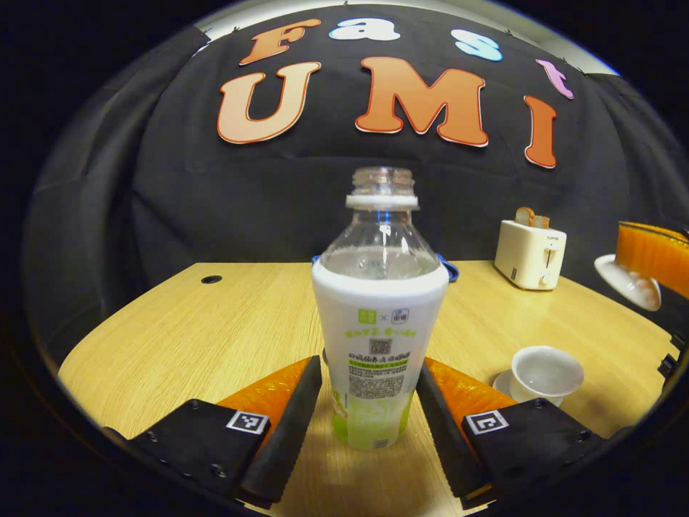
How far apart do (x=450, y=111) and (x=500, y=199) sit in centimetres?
28.9

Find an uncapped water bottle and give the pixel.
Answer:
[380, 323]

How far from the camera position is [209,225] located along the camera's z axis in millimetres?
549

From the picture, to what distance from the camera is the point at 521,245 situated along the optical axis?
397 millimetres

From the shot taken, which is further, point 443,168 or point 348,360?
point 443,168

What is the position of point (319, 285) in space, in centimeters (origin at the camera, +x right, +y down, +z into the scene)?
(-1.0, 1.2, 8.8)

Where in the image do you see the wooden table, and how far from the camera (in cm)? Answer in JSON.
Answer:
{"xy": [193, 338], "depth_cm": 25.9}

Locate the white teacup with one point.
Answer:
(546, 370)

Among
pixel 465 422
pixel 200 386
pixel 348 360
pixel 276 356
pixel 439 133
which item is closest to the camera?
pixel 465 422

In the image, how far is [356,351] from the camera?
8.8 centimetres

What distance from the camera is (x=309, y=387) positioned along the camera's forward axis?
0.380 feet

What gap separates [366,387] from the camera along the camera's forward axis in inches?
3.76

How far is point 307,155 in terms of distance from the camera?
482mm

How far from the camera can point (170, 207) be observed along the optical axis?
526 millimetres

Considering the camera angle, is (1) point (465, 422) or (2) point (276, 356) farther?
(2) point (276, 356)

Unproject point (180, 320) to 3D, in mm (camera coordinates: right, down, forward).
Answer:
(-275, 113, 297)

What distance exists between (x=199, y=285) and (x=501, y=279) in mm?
692

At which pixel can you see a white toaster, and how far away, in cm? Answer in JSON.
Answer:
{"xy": [528, 255], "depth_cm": 37.5}

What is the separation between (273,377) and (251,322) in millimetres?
227

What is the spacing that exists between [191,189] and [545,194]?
3.146 feet

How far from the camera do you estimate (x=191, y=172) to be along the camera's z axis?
1.621ft
